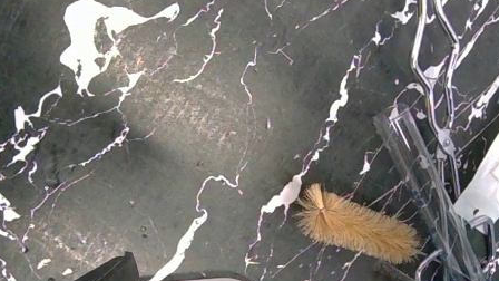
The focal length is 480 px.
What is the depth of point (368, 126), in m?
0.275
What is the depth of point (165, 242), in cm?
24.7
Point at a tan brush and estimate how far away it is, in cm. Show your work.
Location: (339, 223)
Opposite edges: (348, 249), (367, 208)
Size in pixels = √((367 - 348)² + (249 - 208)²) = 45 px
True size ≈ 2.6 cm
Depth = focal length · true size / size in pixels = 480 · 2.6 / 45 = 27.7 cm
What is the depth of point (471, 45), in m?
0.287
